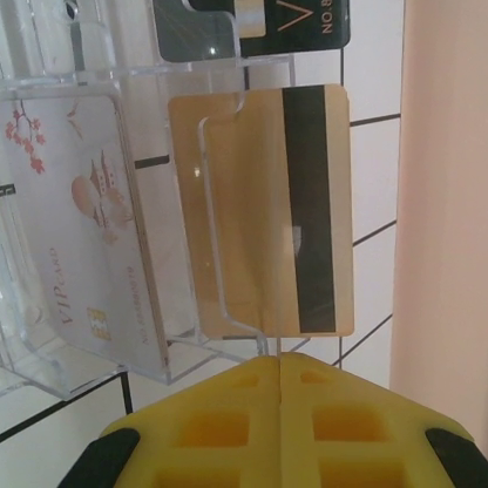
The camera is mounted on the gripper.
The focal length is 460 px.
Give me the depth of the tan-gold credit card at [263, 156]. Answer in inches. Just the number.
5.4
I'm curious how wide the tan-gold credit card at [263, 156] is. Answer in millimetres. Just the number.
53
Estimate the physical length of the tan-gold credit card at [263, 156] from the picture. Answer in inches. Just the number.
3.1
